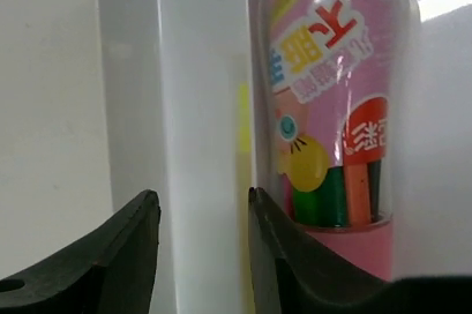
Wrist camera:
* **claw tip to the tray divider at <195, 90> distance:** 0.075 metres.
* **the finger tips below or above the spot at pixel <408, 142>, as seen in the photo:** Below.
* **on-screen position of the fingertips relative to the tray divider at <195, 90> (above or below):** Below.
